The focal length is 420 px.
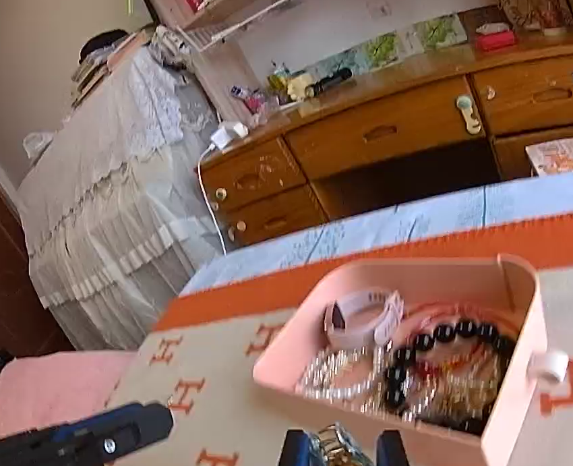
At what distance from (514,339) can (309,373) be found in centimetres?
15.7

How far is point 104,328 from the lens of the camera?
6.095 feet

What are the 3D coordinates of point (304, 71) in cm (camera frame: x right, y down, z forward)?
(5.0, -62.7, 150.3)

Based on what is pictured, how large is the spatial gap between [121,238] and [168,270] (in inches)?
9.28

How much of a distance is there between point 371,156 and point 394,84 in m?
0.20

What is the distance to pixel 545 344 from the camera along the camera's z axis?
21.1 centimetres

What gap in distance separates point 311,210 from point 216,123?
55.4 cm

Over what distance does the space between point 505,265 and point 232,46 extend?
152.9cm

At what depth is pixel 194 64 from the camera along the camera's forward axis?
1351mm

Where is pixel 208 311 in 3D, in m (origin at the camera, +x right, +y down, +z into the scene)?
(-0.100, 0.097, 0.514)

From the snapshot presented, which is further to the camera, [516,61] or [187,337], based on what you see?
[516,61]

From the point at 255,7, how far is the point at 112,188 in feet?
2.79

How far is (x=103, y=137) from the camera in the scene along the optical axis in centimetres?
149.4

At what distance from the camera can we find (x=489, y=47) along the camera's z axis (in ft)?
2.81

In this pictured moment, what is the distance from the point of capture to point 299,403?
0.806ft

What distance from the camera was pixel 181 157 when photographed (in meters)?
1.39

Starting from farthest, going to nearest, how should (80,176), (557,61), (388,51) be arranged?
1. (80,176)
2. (388,51)
3. (557,61)

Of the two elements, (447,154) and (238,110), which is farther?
(238,110)

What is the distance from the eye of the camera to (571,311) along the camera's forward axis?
228 millimetres

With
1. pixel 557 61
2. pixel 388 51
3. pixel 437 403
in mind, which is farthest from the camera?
pixel 388 51

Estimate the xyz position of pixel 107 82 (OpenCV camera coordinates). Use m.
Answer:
(-0.697, -0.618, 1.436)

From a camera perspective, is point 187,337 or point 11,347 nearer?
point 187,337

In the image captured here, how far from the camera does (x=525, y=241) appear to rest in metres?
0.31
